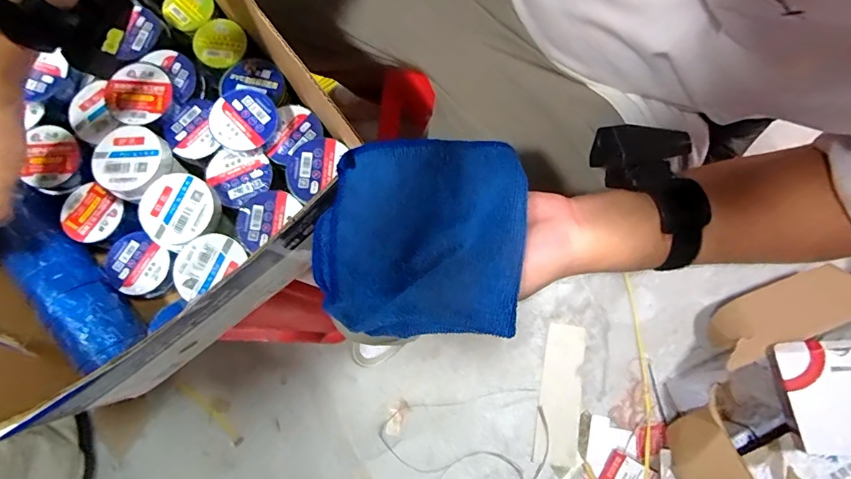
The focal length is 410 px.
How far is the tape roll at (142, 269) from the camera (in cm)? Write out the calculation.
Edges: (103, 264), (171, 264)
Actual span ≈ 7.4 cm
Span in pixels = 171 − 103 = 68 px
Distance = focal length × actual span / span in pixels = 410 × 7.4 / 68 = 44.6 cm
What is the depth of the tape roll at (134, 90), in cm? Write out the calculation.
Edges: (104, 94), (173, 94)
Actual span ≈ 7.1 cm
Span in pixels = 173 − 104 = 69 px
Distance = focal length × actual span / span in pixels = 410 × 7.1 / 69 = 42.2 cm
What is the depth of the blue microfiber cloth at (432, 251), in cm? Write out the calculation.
Edges: (312, 239), (526, 239)
Actual span ≈ 13.8 cm
Span in pixels = 526 − 312 = 214 px
Distance = focal length × actual span / span in pixels = 410 × 13.8 / 214 = 26.4 cm
